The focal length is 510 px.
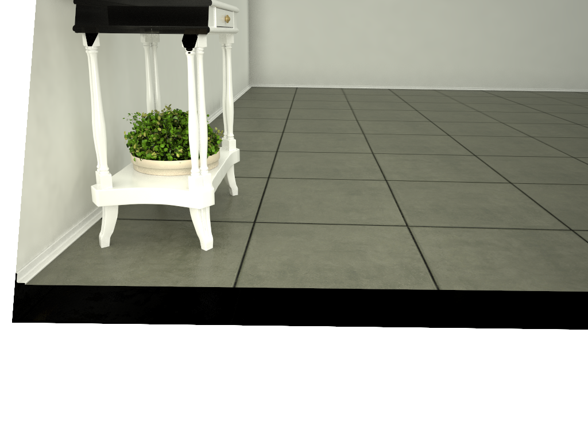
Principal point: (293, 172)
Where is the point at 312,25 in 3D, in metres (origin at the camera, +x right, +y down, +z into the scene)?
(0.23, -1.89, 6.52)

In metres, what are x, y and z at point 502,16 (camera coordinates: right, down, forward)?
(2.63, -1.97, 6.40)

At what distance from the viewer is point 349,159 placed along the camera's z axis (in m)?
2.94

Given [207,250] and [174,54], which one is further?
[174,54]

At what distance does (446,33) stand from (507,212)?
4.91 m

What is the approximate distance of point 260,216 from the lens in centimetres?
202

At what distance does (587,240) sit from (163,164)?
1532 mm

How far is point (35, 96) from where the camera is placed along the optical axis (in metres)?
1.54

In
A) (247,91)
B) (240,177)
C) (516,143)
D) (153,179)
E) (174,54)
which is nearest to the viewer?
(153,179)

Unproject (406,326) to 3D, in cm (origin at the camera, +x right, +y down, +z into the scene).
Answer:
(32, 44, 145)

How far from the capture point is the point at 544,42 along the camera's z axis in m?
6.46

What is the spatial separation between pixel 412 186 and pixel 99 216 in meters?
1.41

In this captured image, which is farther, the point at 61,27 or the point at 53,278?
the point at 61,27

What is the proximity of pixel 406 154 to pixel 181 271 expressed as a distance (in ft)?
6.20

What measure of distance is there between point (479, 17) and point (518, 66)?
0.83 metres

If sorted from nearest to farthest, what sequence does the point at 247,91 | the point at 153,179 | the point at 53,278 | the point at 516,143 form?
the point at 53,278 < the point at 153,179 < the point at 516,143 < the point at 247,91

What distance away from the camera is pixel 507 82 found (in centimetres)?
661

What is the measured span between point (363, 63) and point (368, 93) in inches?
28.4

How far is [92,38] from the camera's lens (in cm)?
155

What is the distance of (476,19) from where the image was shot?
642 cm

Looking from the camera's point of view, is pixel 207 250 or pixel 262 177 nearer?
pixel 207 250

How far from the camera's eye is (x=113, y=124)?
7.07 feet

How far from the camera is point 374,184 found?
2.46m
